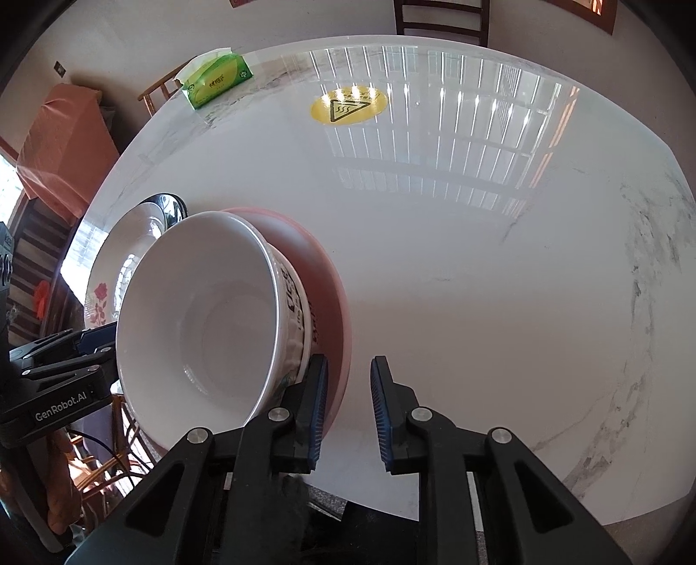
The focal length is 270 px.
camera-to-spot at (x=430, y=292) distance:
18 cm
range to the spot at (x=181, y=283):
14 cm
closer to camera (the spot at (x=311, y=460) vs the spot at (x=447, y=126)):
the spot at (x=311, y=460)
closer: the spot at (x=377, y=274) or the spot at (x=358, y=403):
the spot at (x=358, y=403)
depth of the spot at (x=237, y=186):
26 cm
